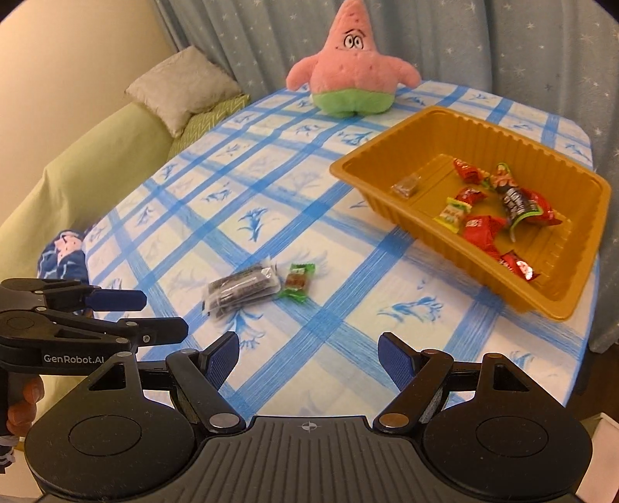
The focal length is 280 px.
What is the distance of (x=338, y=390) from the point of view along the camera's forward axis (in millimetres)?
219

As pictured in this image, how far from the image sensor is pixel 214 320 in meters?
0.296

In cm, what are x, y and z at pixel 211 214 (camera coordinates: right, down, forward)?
(-14.7, -8.0, 42.0)

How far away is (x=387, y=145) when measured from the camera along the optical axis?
0.321 m

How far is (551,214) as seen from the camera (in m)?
0.225

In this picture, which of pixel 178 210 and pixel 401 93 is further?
pixel 401 93

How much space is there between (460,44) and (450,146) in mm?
386

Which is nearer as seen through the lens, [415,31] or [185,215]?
[185,215]

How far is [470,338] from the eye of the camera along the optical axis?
0.214m

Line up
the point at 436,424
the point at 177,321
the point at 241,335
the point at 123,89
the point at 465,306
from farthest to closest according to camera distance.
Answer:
the point at 123,89, the point at 241,335, the point at 465,306, the point at 177,321, the point at 436,424

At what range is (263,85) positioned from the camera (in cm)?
114.4

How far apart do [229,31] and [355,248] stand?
4.068ft

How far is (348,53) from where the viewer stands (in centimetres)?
40.4

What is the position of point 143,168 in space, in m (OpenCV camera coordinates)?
(-0.796, -0.480, 1.179)

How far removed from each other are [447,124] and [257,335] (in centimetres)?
36.4

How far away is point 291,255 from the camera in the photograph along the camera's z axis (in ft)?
1.073

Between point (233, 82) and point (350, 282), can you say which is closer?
point (350, 282)

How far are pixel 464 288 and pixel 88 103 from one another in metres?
1.772

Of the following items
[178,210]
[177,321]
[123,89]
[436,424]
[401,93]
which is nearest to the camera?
[436,424]

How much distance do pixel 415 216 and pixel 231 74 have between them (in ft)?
4.590

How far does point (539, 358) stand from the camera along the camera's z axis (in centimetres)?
17.9

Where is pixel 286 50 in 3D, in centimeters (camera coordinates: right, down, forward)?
(-8.1, -81.7, 86.7)

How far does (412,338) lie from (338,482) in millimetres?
209
